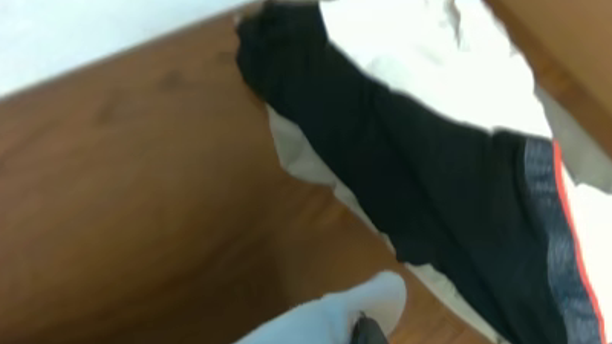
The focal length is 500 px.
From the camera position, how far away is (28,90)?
65.4cm

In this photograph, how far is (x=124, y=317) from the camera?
0.51 metres

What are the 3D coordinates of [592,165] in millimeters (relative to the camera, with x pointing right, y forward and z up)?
(318, 526, 7)

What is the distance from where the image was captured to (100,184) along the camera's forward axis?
1.908 ft

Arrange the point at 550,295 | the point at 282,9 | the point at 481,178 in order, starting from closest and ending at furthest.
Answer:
the point at 550,295 → the point at 481,178 → the point at 282,9

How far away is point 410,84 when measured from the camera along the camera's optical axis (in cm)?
54.5

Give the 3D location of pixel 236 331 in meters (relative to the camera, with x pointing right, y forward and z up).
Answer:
(-0.067, 0.491, -0.156)

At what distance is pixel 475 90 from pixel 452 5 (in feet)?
0.44

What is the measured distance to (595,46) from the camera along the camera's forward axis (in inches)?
21.86

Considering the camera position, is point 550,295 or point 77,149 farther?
point 77,149

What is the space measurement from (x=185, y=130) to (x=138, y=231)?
0.13 meters

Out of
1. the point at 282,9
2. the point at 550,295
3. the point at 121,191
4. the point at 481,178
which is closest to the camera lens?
the point at 550,295

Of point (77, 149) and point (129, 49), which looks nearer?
point (77, 149)

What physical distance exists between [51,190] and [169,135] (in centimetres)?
14.3

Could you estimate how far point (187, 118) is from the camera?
0.62 meters

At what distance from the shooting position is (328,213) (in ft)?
1.78

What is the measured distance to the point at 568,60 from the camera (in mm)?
600

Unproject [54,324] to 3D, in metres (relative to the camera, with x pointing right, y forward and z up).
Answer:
(-0.249, 0.509, -0.153)

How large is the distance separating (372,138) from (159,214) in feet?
0.81

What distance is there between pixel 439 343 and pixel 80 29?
1.793ft

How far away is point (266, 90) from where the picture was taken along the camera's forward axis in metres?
0.61

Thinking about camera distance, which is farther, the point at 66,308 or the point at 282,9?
the point at 282,9

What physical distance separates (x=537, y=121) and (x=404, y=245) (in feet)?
0.68
